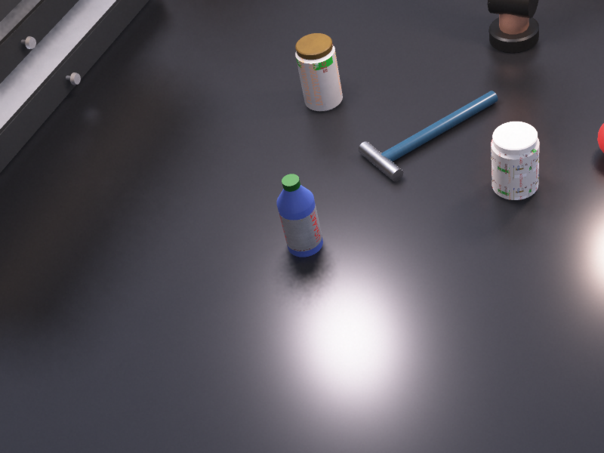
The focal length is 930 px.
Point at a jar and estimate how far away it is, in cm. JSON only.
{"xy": [515, 161], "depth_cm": 159.9}
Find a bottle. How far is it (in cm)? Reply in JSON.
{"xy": [299, 218], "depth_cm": 159.0}
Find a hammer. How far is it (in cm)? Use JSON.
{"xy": [422, 137], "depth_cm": 180.0}
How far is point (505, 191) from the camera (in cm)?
165.8
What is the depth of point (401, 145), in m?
1.788
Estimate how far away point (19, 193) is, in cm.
191.4
